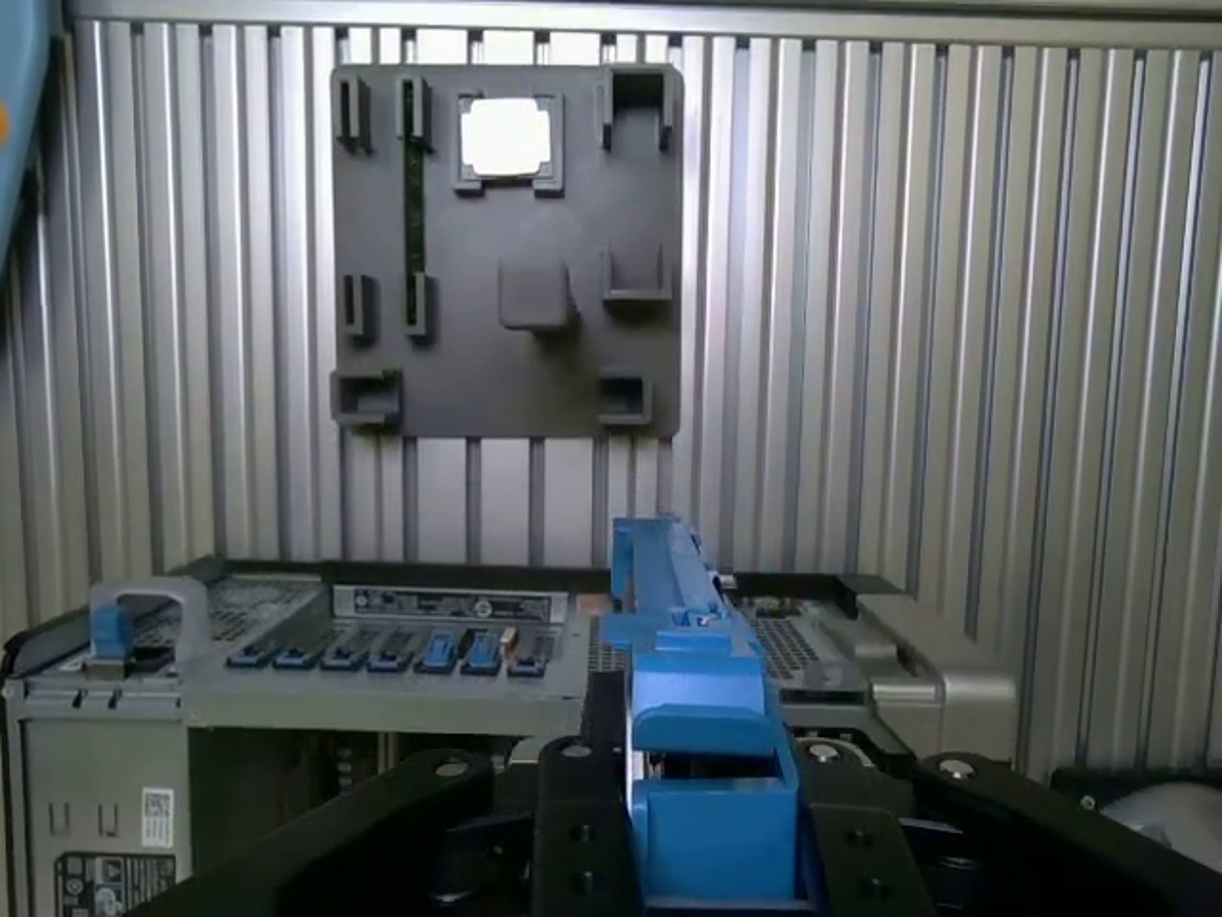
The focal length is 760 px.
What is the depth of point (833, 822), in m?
0.091
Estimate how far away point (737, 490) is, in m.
0.462
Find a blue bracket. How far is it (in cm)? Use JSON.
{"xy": [718, 839], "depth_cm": 9.8}
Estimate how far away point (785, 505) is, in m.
0.462
